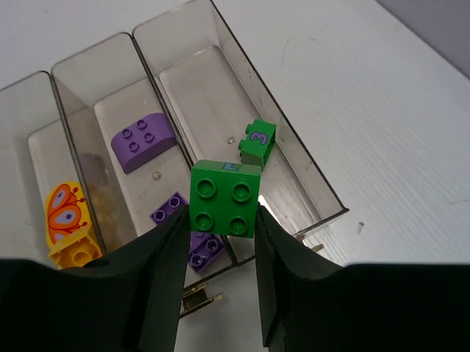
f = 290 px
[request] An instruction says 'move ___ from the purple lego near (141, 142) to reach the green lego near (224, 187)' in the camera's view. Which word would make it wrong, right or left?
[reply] left
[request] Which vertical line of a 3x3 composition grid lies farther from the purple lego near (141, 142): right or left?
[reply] right
